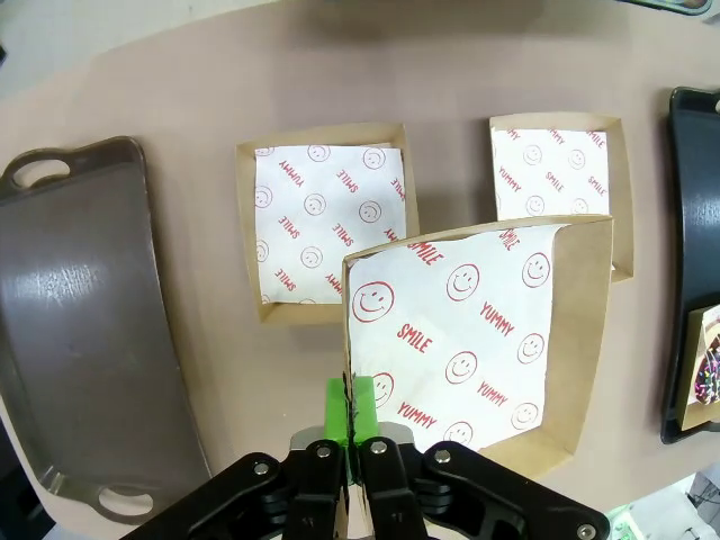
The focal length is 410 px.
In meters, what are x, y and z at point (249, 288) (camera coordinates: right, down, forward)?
(-0.094, 0.011, 0.341)

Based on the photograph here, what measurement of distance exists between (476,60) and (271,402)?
1.166 feet

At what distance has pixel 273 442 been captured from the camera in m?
0.366

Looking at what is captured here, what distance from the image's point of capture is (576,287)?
0.186 metres

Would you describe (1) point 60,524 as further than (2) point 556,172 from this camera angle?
Yes

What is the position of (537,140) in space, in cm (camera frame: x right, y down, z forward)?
(15.2, -11.5, 31.2)

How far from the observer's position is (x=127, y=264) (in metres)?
0.333

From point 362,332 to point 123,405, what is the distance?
332 millimetres

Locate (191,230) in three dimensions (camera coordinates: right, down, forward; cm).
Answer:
(-14.5, -3.9, 33.3)

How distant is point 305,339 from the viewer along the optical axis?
0.348 meters

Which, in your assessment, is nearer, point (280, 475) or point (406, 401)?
point (280, 475)

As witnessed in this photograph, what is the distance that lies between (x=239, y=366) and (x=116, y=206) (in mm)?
187

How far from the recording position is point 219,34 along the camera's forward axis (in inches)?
11.97

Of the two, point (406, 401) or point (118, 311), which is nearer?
point (406, 401)

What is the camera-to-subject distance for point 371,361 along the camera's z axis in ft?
0.561

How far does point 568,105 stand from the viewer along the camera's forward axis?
1.017 feet

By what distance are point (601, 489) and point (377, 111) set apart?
483 millimetres

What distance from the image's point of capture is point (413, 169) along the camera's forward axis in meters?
0.323

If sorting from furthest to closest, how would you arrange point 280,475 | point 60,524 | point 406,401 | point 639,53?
point 60,524, point 639,53, point 406,401, point 280,475

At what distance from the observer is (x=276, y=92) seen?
12.33 inches

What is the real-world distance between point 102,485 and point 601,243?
0.549 m

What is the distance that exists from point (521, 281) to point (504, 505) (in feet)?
0.421

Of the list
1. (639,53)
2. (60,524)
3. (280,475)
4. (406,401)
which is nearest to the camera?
(280,475)
